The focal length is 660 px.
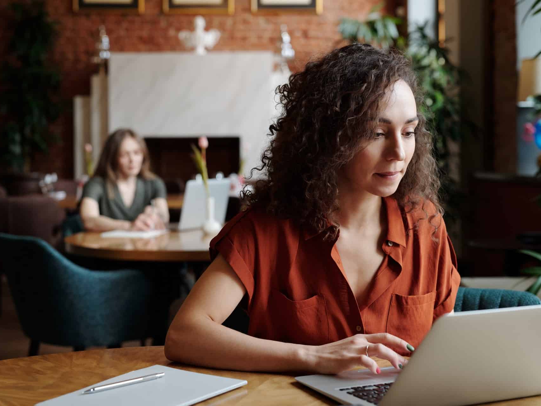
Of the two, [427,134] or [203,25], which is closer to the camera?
[427,134]

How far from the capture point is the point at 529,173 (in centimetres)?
502

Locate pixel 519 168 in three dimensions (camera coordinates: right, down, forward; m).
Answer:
(1.94, -0.27, 5.17)

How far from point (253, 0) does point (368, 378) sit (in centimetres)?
793

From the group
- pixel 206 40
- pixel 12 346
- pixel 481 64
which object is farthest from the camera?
pixel 206 40

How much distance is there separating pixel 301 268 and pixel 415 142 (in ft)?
1.42

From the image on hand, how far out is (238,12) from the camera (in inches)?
333

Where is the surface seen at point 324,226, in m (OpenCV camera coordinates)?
(0.11, 0.05, 1.34)

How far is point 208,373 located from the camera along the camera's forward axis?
1.13m

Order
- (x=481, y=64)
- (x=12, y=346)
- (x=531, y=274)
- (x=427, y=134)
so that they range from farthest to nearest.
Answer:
(x=481, y=64) > (x=12, y=346) > (x=531, y=274) > (x=427, y=134)

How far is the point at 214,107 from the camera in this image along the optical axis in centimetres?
816

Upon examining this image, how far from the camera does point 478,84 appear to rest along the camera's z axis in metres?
5.53

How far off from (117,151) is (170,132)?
4467 mm

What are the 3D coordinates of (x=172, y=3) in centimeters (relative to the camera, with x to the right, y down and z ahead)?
(-125, -254, 841)

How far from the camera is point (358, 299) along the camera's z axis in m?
1.35

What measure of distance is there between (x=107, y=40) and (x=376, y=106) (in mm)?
7569

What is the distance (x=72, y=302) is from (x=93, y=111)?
19.5ft

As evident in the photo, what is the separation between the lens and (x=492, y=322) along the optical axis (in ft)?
2.82

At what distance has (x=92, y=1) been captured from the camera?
8.37 metres

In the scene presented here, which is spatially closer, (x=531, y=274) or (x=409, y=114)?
(x=409, y=114)

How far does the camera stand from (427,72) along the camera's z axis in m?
5.28

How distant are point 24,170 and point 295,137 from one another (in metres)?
7.61
